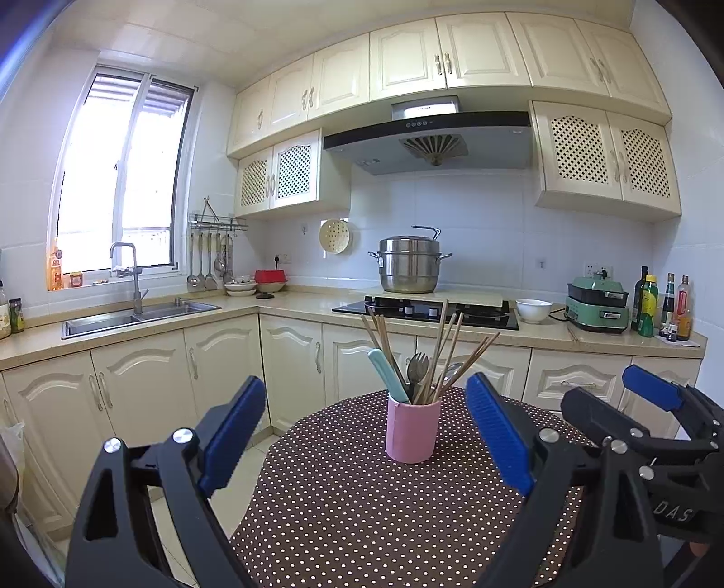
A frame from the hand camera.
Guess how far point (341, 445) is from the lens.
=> 417 millimetres from the camera.
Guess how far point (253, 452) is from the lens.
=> 1222 millimetres from the camera.
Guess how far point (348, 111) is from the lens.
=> 1116 millimetres from the camera.
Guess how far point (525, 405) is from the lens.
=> 503 millimetres from the camera.
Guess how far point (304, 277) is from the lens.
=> 1855 millimetres from the camera.
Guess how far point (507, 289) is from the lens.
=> 1253 millimetres from the camera.
